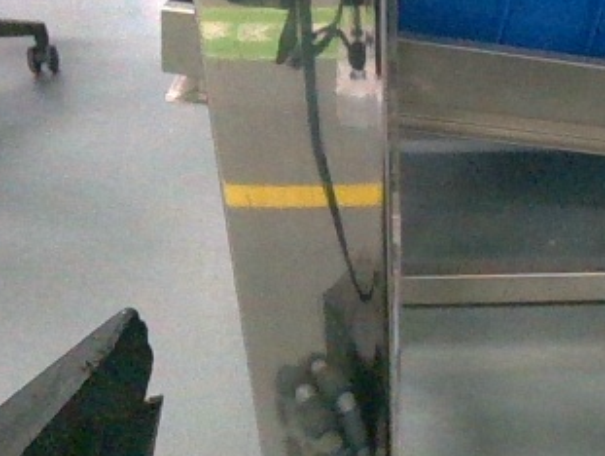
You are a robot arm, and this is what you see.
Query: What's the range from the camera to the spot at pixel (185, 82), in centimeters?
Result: That's 86.8 cm.
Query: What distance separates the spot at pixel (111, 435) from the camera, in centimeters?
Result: It's 9.2 cm away.
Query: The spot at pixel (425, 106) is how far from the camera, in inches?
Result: The depth is 32.8 in.
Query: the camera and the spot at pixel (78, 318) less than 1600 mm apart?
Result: Yep
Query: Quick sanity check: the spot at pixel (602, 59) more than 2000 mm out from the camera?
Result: Nope
